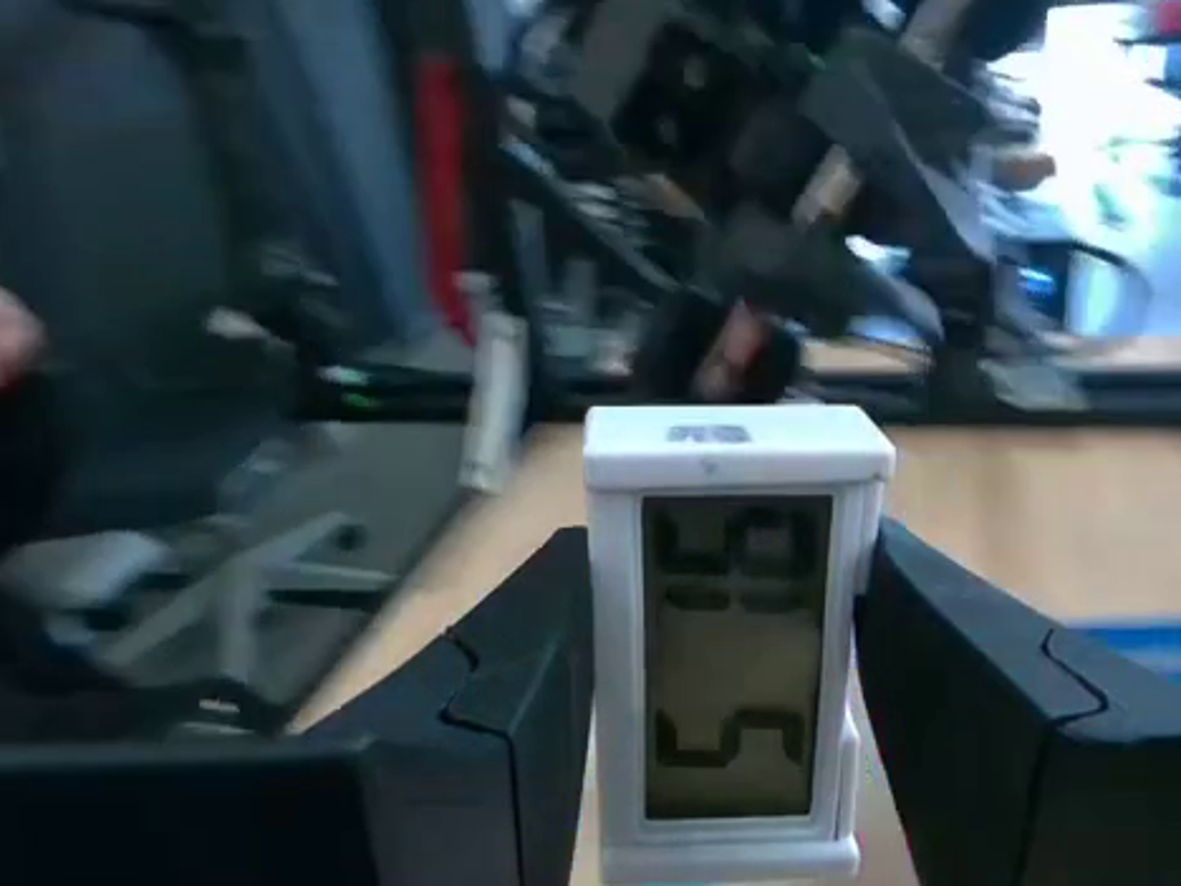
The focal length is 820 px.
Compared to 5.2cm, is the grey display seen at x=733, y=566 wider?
nope
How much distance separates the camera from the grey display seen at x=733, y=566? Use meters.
around 0.099m
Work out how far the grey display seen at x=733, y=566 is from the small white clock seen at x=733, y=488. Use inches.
around 0.4in
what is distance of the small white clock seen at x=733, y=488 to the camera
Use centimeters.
around 9.4cm
